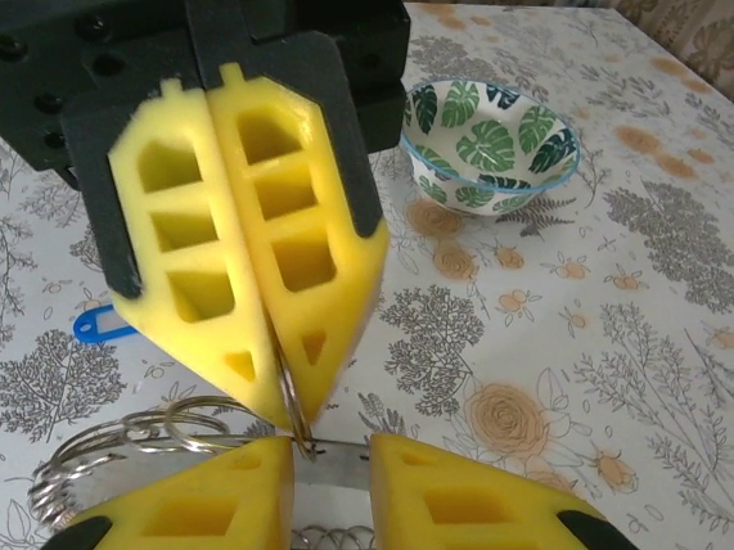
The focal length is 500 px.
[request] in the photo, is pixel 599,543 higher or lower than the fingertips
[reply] lower
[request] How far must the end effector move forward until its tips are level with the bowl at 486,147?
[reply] ~12.3 in
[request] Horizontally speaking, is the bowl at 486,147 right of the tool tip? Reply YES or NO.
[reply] YES
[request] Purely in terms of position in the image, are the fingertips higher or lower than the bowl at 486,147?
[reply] lower
